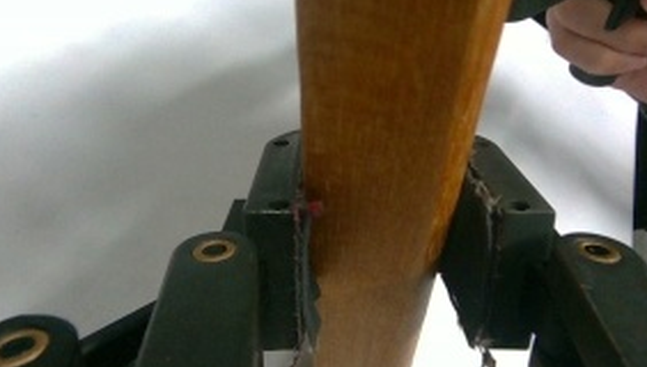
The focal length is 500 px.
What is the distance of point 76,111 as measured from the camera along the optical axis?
0.571 feet

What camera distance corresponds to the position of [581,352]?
0.206 ft

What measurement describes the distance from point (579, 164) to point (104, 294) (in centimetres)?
28.2

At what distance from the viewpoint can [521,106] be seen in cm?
32.3

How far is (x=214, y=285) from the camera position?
2.59 inches

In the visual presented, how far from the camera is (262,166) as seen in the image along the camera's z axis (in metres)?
0.091

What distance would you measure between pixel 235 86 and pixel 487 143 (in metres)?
0.144

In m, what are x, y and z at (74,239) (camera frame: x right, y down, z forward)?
(-0.074, 0.016, 0.149)

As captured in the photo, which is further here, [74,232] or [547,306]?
[74,232]

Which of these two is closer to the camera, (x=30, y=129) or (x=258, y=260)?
(x=258, y=260)

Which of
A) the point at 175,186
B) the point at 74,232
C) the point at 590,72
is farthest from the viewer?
the point at 590,72

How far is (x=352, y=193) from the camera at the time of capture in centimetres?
7.8

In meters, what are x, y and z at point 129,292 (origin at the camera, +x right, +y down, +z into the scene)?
(-0.056, 0.032, 0.147)

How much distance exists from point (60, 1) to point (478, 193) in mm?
194

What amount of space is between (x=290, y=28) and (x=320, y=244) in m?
0.199

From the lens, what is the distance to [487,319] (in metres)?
0.081

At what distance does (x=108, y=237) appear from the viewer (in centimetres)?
15.4

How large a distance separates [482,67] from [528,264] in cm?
3.4

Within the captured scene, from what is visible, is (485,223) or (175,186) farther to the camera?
(175,186)

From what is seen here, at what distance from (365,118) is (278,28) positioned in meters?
0.205

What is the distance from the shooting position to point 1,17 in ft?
0.598

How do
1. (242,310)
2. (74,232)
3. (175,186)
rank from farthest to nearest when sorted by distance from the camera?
1. (175,186)
2. (74,232)
3. (242,310)

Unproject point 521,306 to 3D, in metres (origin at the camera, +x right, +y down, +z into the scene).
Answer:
(0.032, 0.019, 0.080)
